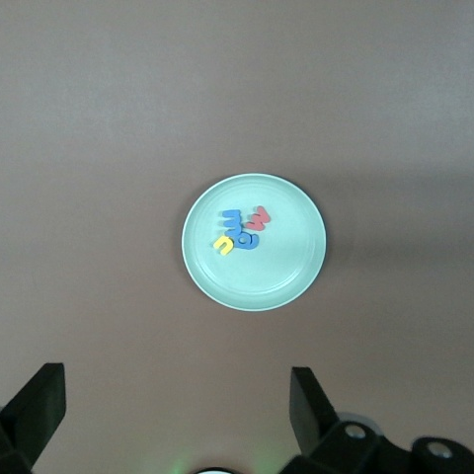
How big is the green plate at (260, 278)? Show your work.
Actual size ≈ 19.8 cm
Edges: (182, 242), (325, 242)
Size in pixels = 325 - 182 = 143 px
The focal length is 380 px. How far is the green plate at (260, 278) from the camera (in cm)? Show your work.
Depth = focal length × actual size / size in pixels = 380 × 19.8 / 143 = 52.6 cm
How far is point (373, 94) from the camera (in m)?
0.492
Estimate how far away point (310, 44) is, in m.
0.484
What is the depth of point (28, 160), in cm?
55.4
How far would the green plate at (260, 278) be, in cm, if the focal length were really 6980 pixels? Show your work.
Depth = focal length × actual size / size in pixels = 6980 × 19.8 / 143 = 966.5 cm
